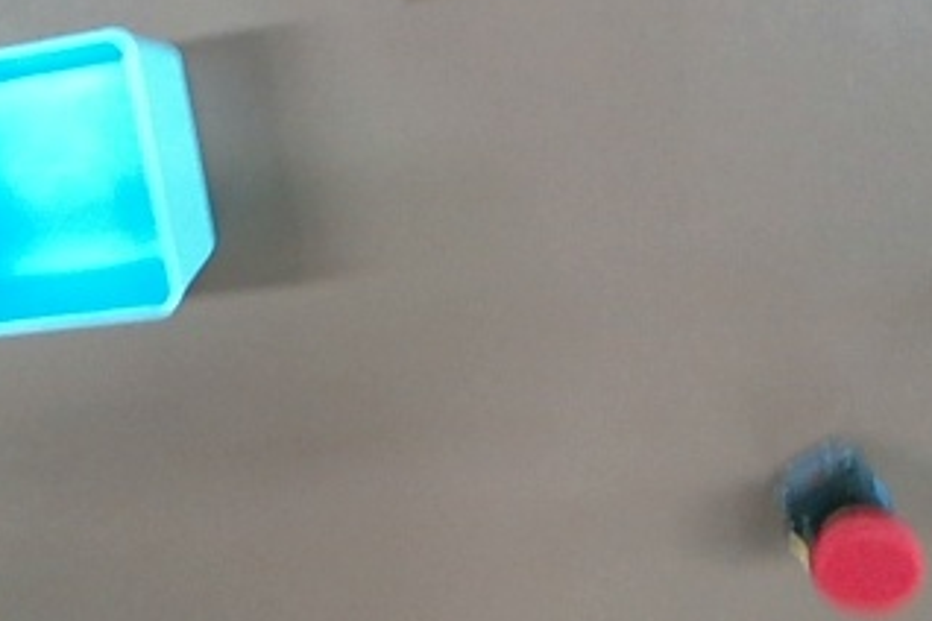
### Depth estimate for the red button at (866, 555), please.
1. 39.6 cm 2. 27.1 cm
1.

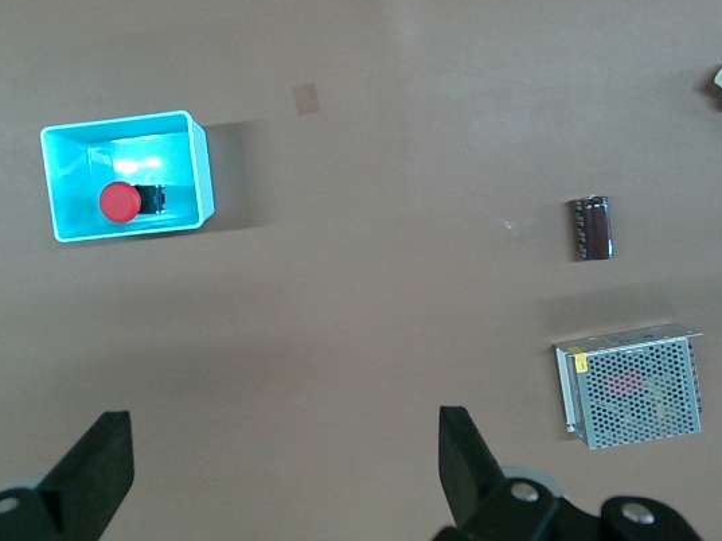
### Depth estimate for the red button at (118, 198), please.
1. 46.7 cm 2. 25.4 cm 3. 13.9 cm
1.

